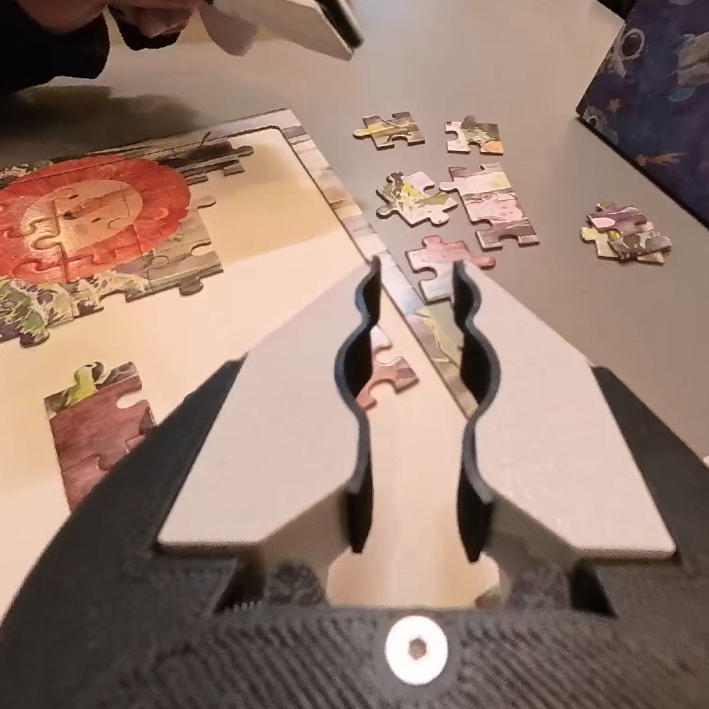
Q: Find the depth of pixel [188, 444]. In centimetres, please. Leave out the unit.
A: 8.3
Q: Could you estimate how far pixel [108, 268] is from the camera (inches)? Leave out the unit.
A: 9.6
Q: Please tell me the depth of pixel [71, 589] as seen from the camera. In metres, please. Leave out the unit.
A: 0.067
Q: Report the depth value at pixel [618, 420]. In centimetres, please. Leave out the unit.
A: 7.8
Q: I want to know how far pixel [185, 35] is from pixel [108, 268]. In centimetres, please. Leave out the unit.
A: 23.5
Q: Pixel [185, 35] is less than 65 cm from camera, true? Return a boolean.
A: True
